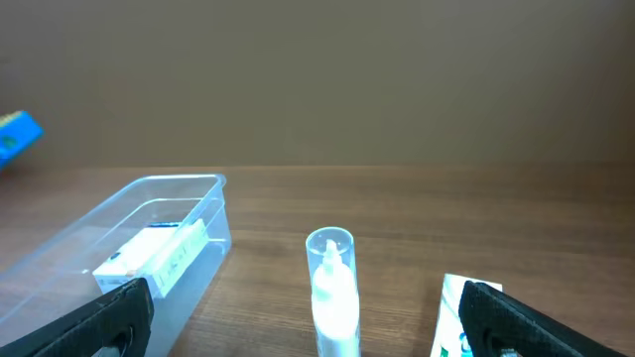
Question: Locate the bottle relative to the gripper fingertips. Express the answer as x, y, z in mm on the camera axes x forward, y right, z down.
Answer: (101, 9, 4)

